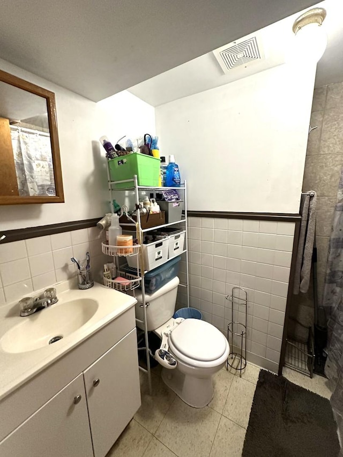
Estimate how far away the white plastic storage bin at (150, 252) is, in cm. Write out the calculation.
Endpoints: (127, 262), (168, 250)
Real span: about 28.6 cm
Apparent span = sqrt((168 - 127)^2 + (262 - 250)^2) = 43 px
Focal length: about 180 px
Distance = focal length * real span / apparent span = 180 * 28.6 / 43 = 119.7 cm
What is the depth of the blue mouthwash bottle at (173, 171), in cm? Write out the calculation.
Endpoints: (173, 155), (172, 187)
Real span: about 25.4 cm
Apparent span = sqrt((173 - 172)^2 + (187 - 155)^2) = 32 px
Distance = focal length * real span / apparent span = 180 * 25.4 / 32 = 142.9 cm
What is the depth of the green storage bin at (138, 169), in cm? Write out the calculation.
Endpoints: (108, 170), (160, 170)
Real span: about 32.3 cm
Apparent span = 160 - 108 = 52 px
Distance = focal length * real span / apparent span = 180 * 32.3 / 52 = 111.8 cm
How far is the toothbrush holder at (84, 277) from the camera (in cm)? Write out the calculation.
Endpoints: (85, 268), (85, 289)
Real span: about 13.2 cm
Apparent span = 289 - 268 = 21 px
Distance = focal length * real span / apparent span = 180 * 13.2 / 21 = 113.1 cm
